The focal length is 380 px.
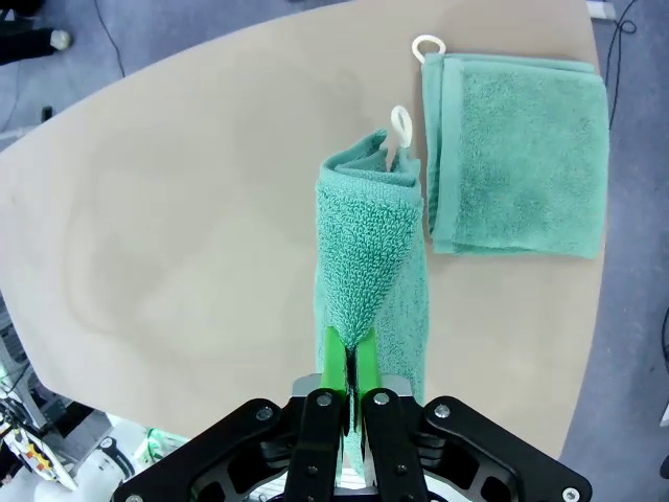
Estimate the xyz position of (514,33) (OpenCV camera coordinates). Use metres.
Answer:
(0.166, -0.205, 0.282)

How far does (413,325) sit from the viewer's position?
0.576 feet

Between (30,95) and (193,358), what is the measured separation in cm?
218.1

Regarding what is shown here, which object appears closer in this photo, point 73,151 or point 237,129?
point 237,129

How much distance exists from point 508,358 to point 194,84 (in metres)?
0.472

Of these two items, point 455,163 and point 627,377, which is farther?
point 627,377

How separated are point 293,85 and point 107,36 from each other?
1.620 metres

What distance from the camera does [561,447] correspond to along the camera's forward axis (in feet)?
1.338

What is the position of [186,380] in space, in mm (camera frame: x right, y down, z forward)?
(-235, 196, 548)

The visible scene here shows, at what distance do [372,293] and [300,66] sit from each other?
0.298m

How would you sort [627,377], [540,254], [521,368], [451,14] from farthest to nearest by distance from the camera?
[627,377] → [521,368] → [540,254] → [451,14]

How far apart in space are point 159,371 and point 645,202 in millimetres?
1470

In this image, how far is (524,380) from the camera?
0.390 metres

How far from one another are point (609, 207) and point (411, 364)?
1257 mm

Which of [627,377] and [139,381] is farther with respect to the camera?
[627,377]

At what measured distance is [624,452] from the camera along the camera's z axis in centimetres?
129.9

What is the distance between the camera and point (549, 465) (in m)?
0.071

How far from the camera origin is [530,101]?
284 mm

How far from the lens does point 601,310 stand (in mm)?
1154

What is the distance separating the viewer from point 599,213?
0.287m

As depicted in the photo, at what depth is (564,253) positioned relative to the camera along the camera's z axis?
1.007 feet

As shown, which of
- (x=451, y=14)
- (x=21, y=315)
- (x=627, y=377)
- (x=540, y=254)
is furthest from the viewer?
(x=627, y=377)

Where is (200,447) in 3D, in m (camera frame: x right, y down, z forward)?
(-0.035, 0.050, 0.086)
